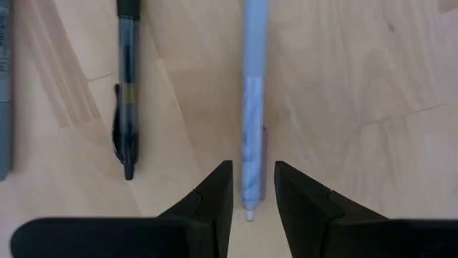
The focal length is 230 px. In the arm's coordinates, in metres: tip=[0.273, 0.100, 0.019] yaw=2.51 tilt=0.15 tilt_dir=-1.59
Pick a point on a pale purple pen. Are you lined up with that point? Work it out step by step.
Pale purple pen: pixel (252, 143)
Where the gripper would land: (252, 156)
Offset right in the picture ≈ 0.000 m
Offset up in the picture ≈ 0.007 m
Picture right, in the arm's axes = (cos(yaw), sin(yaw)) = (cos(2.51), sin(2.51)) = (-0.807, 0.590)
Picture up, in the arm's axes = (-sin(yaw), cos(yaw)) = (-0.590, -0.807)
Move = offset right · picture right + offset up · picture up = 0.000 · (-0.807, 0.590) + 0.007 · (-0.590, -0.807) = (-0.004, -0.006) m
New position = tip + move = (0.273, 0.100) + (-0.004, -0.006) = (0.269, 0.094) m
Length of the move = √((-0.004)² + (-0.006)²) = 0.007 m
Lined up (within 0.02 m)? 0.007 < 0.02, so yes
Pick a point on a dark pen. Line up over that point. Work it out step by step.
Dark pen: pixel (126, 107)
Where the gripper would land: (252, 156)
Offset right in the picture ≈ -0.069 m
Offset up in the picture ≈ 0.025 m
Picture right, in the arm's axes = (cos(yaw), sin(yaw)) = (cos(2.51), sin(2.51)) = (-0.807, 0.590)
Picture up, in the arm's axes = (-sin(yaw), cos(yaw)) = (-0.590, -0.807)
Move = offset right · picture right + offset up · picture up = -0.069 · (-0.807, 0.590) + 0.025 · (-0.590, -0.807) = (0.041, -0.061) m
New position = tip + move = (0.273, 0.100) + (0.041, -0.061) = (0.314, 0.039) m
Length of the move = √(0.041² + (-0.061)²) = 0.073 m
Lined up already (within 0.02 m)? 0.073 ≥ 0.02, so no
